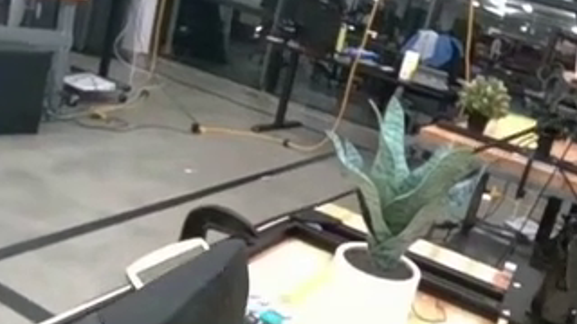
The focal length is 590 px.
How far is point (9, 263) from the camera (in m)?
2.307
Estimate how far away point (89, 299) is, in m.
2.224
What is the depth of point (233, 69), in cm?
518.4
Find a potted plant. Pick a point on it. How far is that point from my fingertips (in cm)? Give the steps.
Where the fingertips would meet: at (406, 264), depth ≈ 11.0 cm
Potted plant: at (484, 96), depth ≈ 242.2 cm
Ahead = object depth - fingertip depth = 242.2 - 11.0 = 231.2 cm
Right of the fingertips ≈ 53.8 cm
Down from the fingertips ≈ -29.4 cm
Total distance = √(ahead² + right² + down²) = √(231.2² + 53.8² + (-29.4)²) = 239.2 cm
